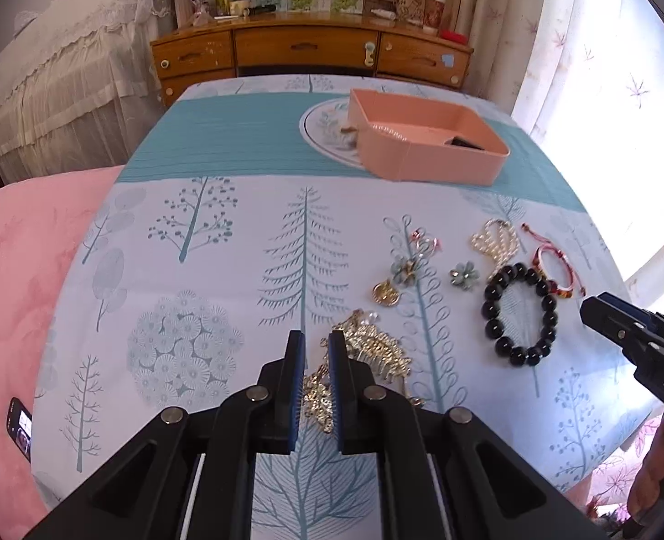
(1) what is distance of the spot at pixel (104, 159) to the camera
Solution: ~0.919 meters
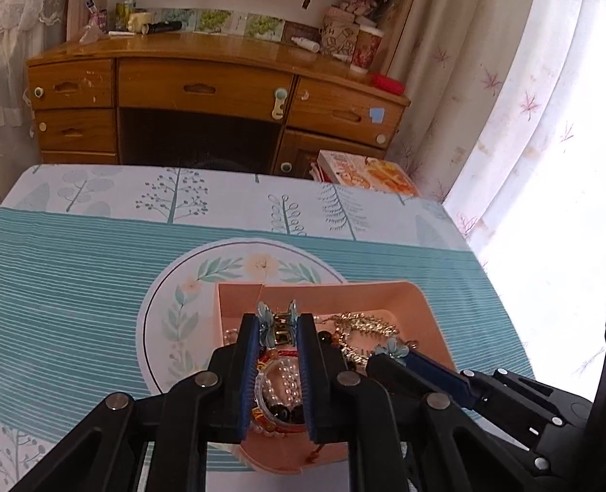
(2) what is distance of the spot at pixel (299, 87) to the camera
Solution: ~0.708 meters
